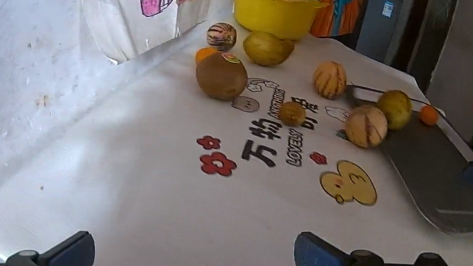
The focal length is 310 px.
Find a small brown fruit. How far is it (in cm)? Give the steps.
Pixel: (292, 113)
Edges: (292, 100), (292, 127)
Span in the image = 127 − 100 = 27 px
Actual span ≈ 2.9 cm
Depth = focal length × actual span ÷ span in the image = 310 × 2.9 ÷ 27 = 33.3 cm
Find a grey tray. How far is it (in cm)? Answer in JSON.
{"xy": [445, 174], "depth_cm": 30.0}
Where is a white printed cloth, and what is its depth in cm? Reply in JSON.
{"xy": [175, 204], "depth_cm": 22.0}
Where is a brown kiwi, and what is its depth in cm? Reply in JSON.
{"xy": [221, 75], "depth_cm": 33.0}
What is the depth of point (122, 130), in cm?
27.9
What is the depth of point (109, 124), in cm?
28.1
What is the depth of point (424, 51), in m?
1.880
